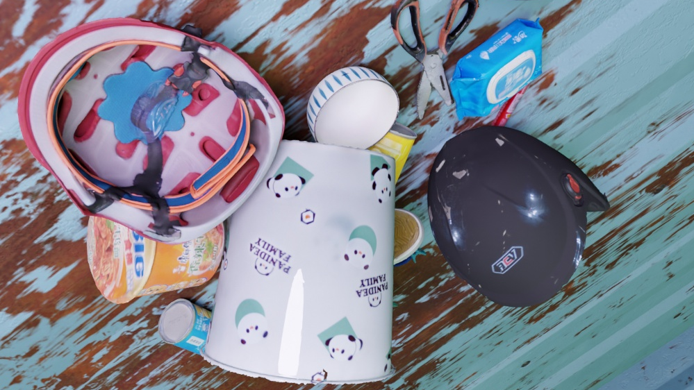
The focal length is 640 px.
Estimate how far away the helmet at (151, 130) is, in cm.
64.6
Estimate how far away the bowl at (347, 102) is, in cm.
80.1
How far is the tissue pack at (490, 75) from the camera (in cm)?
87.8
